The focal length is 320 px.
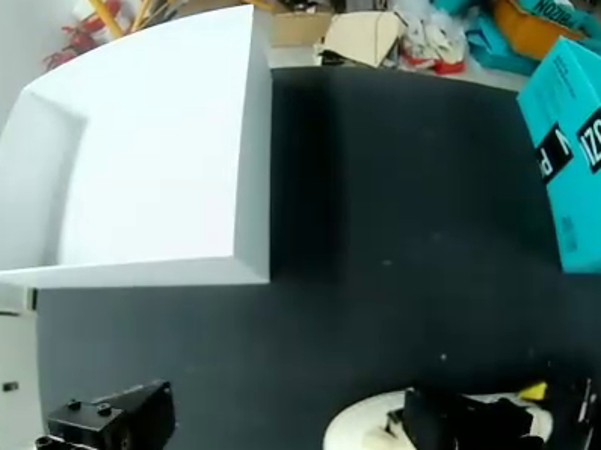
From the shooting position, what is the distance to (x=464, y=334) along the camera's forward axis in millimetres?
314

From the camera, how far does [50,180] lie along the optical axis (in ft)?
1.338

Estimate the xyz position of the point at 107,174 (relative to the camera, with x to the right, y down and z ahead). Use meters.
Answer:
(-0.282, -0.086, 0.410)

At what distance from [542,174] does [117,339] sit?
63.0 centimetres

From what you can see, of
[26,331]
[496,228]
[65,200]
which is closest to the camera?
[496,228]

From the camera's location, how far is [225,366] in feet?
1.056

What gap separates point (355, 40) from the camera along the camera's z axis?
1.200 meters

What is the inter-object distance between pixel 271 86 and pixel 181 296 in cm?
30.1

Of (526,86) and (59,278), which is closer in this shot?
(59,278)

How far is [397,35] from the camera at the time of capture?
3.785 feet

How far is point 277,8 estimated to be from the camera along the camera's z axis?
4.605 feet

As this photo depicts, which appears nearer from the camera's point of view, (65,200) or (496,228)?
(496,228)

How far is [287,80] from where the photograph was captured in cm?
43.2

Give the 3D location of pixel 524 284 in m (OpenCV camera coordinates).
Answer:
(0.283, 0.062, 0.324)

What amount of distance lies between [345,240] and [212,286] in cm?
15.9

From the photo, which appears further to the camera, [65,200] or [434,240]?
[65,200]

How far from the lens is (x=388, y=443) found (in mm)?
228

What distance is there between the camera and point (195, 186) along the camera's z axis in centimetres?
38.9

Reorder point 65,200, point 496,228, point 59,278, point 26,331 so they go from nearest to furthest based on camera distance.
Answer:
point 59,278, point 496,228, point 65,200, point 26,331

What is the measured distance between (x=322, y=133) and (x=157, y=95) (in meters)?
0.265

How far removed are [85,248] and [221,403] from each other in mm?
288

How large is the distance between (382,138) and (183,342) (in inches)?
13.76

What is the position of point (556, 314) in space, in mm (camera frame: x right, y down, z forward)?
(340, 99, 308)
